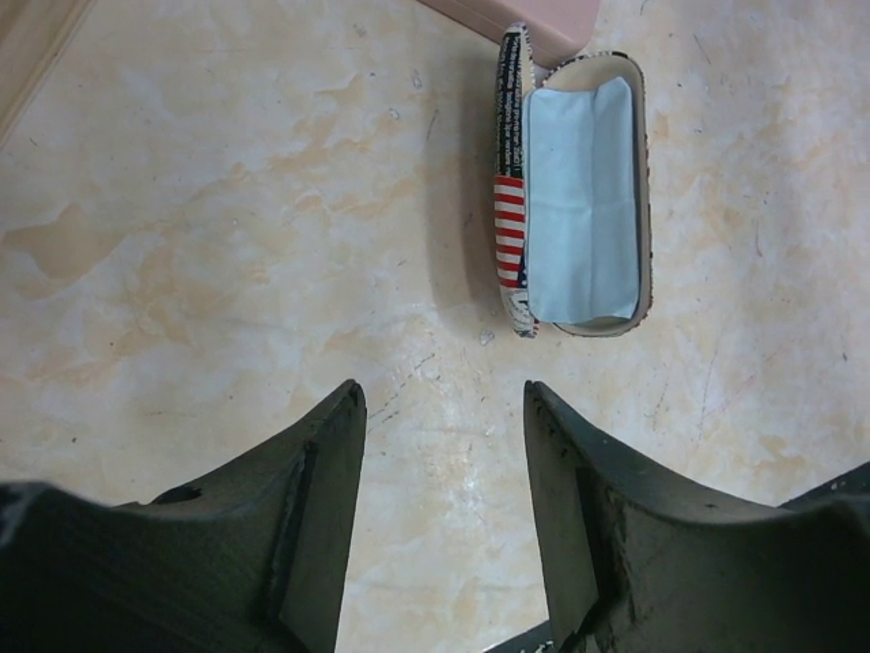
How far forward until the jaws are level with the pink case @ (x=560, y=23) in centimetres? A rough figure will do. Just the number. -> 24
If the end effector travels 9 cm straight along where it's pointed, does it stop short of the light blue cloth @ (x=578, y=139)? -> Yep
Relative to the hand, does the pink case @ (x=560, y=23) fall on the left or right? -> right
